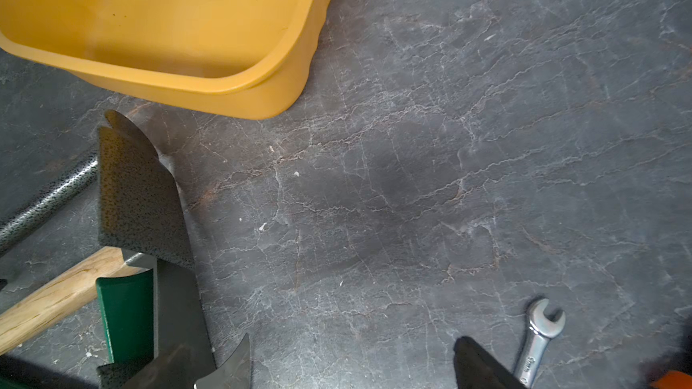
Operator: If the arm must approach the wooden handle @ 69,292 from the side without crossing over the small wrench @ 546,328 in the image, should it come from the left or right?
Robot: left
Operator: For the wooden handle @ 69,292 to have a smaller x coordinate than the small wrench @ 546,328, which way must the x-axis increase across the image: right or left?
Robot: right
